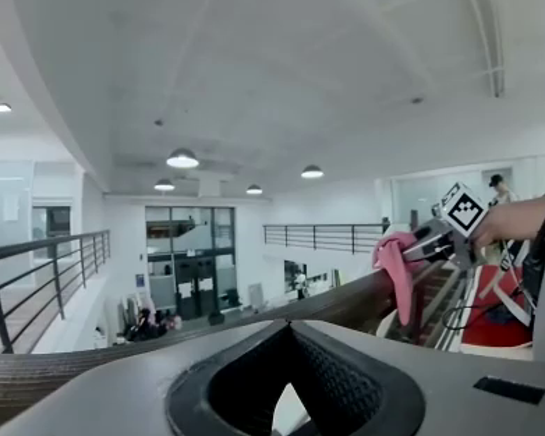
The cloth @ (x=397, y=268) appears at a camera distance of 0.37m.
The 3D distance between the spot at pixel (x=218, y=321) and the cloth @ (x=397, y=268) comes to 6.77m.
The distance between the lens and the spot at pixel (x=119, y=227) is 6.32m.
Measured in 3D, the distance from the spot at pixel (x=476, y=265) to the spot at pixel (x=109, y=198) is 8.09m.
The direct distance between the spot at pixel (x=131, y=308) and the spot at pixel (x=321, y=236) works out to 6.84m.
Measured from the camera, the spot at pixel (x=476, y=265) is 0.31m away.
